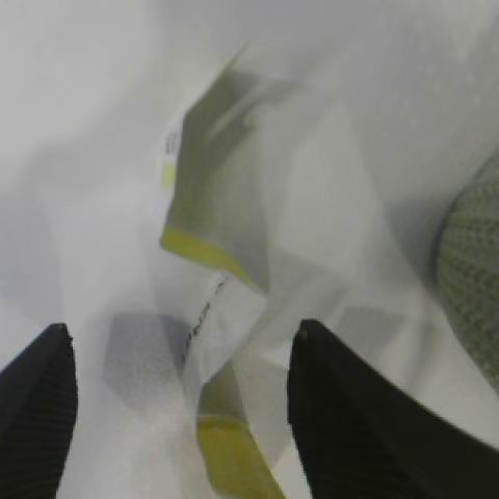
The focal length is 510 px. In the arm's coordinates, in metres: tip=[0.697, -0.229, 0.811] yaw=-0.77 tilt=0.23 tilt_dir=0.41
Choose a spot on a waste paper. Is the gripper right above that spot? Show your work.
Waste paper: at (215, 313)
Going straight down, the gripper lands at: (173, 312)
Offset right in the picture: about 0.011 m
Offset up in the picture: about 0.000 m
Picture right, in the arm's axes = (cos(yaw), sin(yaw)) = (cos(-0.77), sin(-0.77)) = (0.718, -0.696)
Picture up, in the arm's axes = (-sin(yaw), cos(yaw)) = (0.696, 0.718)
Move = offset right * picture right + offset up * picture up = 0.011 * (0.718, -0.696) + 0.000 * (0.696, 0.718) = (0.008, -0.008) m
Target = tip + move = (0.697, -0.229) + (0.008, -0.008) = (0.705, -0.237) m
Distance to move = sqrt(0.008^2 + (-0.008)^2) = 0.011 m
Lined up (within 0.02 m)? 0.011 < 0.02, so yes
